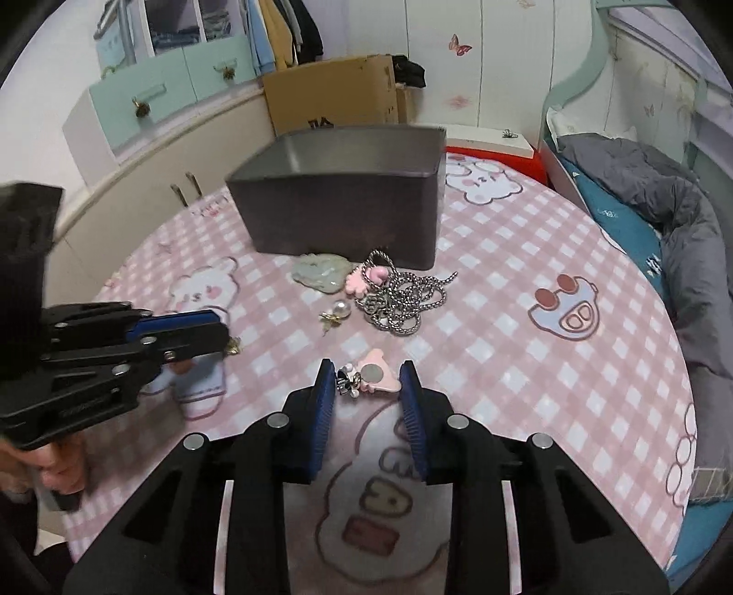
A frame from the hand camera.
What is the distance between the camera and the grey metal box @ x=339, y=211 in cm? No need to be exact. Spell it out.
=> sixteen centimetres
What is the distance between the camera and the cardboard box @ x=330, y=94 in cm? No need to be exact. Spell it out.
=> eighty centimetres
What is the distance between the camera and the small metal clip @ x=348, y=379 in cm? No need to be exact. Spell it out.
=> thirteen centimetres
